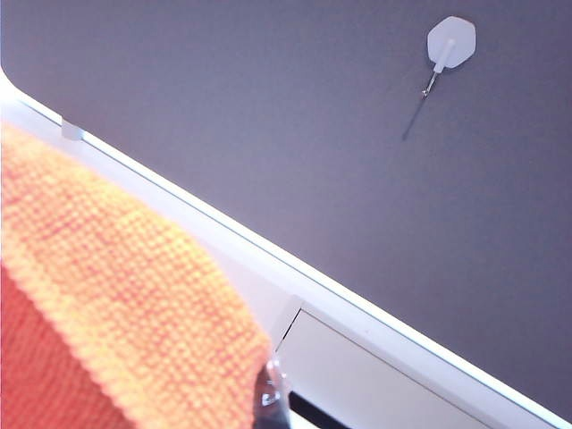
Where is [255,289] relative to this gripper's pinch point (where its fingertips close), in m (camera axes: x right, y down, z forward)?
(-0.026, 0.035, 0.293)

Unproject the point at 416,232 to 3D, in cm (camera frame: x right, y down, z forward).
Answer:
(10.6, 1.7, 34.7)

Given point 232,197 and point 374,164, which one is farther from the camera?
point 232,197

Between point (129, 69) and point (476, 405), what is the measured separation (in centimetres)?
44.9

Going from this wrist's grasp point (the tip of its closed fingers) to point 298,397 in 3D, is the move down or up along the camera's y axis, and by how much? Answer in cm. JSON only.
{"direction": "down", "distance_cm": 10.7}

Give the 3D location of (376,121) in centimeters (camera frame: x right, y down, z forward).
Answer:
(6.6, -7.1, 31.6)

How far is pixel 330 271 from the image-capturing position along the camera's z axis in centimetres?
40.2

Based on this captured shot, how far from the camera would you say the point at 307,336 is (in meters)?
0.37

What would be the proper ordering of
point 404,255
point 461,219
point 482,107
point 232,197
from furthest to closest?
point 232,197, point 404,255, point 461,219, point 482,107

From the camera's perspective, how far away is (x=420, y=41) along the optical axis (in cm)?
27.9

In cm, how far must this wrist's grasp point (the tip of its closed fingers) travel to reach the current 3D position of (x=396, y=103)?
25.5

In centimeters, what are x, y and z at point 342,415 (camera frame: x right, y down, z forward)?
(4.1, 15.9, 32.2)

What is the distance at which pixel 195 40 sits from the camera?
0.34m

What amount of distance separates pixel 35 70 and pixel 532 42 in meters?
0.46

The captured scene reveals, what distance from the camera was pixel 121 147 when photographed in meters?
0.43

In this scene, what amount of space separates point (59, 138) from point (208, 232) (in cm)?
19.8

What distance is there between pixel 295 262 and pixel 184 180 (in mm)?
142

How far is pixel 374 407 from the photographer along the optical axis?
0.34m

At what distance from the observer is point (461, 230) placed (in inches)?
13.01

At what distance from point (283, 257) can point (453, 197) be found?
0.18 meters

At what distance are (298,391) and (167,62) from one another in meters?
0.30

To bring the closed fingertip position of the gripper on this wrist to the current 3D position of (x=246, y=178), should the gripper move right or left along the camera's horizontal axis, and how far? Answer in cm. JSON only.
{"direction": "left", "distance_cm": 3.4}

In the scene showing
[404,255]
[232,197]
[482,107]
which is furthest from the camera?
[232,197]

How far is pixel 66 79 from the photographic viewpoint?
1.366ft

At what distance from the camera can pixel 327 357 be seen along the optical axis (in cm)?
35.9

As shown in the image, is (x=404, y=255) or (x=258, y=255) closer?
(x=404, y=255)
